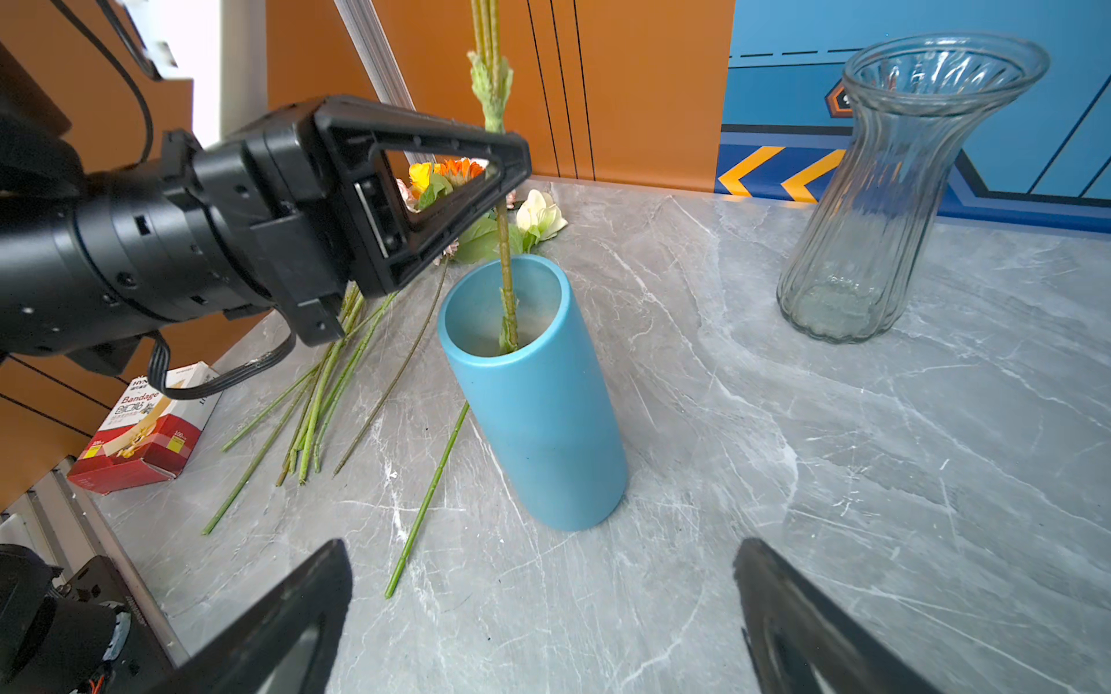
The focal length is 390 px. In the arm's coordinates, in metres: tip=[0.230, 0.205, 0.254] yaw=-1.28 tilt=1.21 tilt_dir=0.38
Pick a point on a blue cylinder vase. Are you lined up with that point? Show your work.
Blue cylinder vase: pixel (538, 396)
Going straight down, the gripper lands at: (619, 655)
Error right in the picture ≈ -0.014 m
Error up in the picture ≈ 0.082 m
Picture right, in the arm's axes = (cos(yaw), sin(yaw)) = (cos(-1.28), sin(-1.28)) = (0.287, -0.958)
Picture up, in the arm's axes = (-sin(yaw), cos(yaw)) = (0.958, 0.287)
Move = error right × picture right + error up × picture up = -0.014 × (0.287, -0.958) + 0.082 × (0.958, 0.287) = (0.075, 0.037) m
New position = tip + move = (0.230, 0.205) + (0.075, 0.037) = (0.305, 0.242) m
Length of the move = √(0.075² + 0.037²) = 0.084 m
Lined up (within 0.02 m)? 0.084 ≥ 0.02, so no
